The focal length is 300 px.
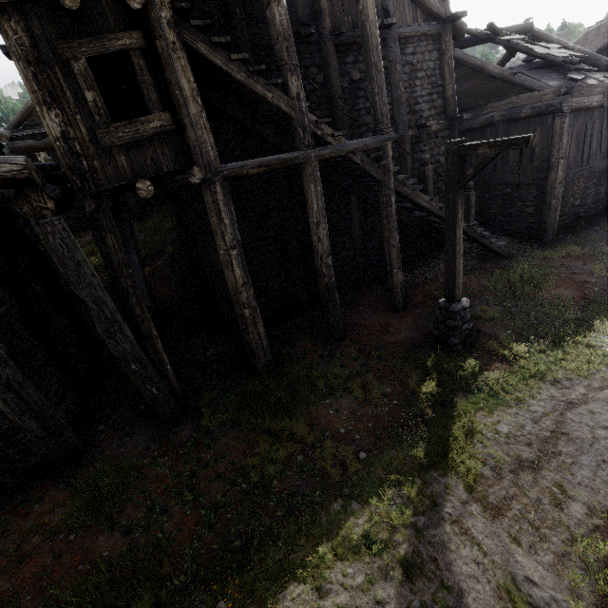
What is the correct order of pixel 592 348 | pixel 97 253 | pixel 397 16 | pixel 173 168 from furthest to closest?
pixel 97 253 > pixel 397 16 > pixel 592 348 > pixel 173 168

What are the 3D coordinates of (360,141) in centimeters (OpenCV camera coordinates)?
(141, -406, 757)

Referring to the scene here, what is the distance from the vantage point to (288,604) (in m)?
3.70

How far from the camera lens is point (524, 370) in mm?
6660

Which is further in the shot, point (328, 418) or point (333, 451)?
point (328, 418)

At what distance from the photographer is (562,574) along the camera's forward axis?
140 inches

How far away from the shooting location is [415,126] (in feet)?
35.4

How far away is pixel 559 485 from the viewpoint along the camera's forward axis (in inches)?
174

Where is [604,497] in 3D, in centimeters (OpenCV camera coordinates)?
(416, 267, 420)

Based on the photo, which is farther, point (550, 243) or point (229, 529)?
point (550, 243)

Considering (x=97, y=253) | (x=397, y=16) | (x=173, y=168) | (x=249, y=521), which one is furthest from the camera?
(x=97, y=253)

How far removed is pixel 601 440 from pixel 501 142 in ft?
17.1

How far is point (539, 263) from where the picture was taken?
11.2 m

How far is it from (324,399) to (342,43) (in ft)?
32.6

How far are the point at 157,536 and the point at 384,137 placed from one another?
953 cm

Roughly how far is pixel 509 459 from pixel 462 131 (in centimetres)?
1476

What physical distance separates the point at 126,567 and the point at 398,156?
12.6 meters

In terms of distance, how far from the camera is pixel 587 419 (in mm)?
5262

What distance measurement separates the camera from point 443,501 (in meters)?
4.46

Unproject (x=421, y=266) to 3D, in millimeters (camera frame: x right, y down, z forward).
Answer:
(4634, -1482, 12008)

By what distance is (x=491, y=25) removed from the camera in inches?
465

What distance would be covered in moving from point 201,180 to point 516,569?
7776mm
